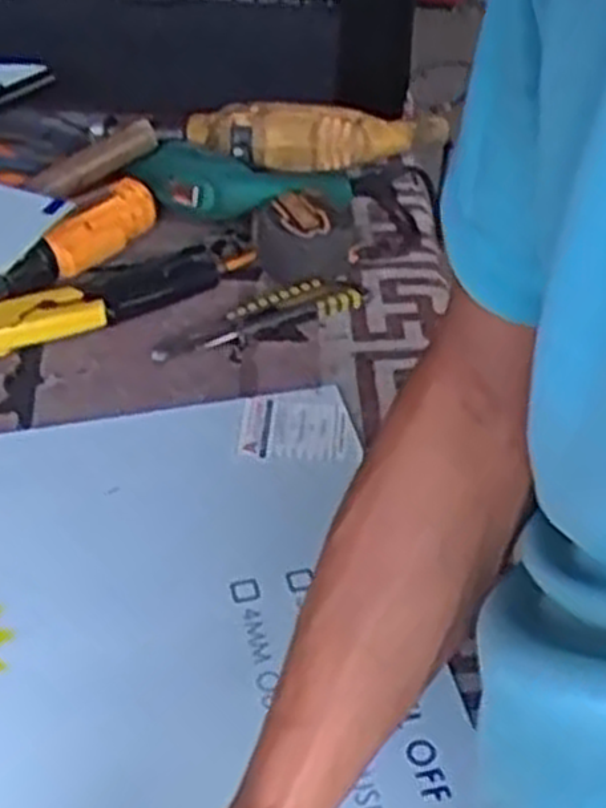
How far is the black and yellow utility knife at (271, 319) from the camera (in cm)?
84.5
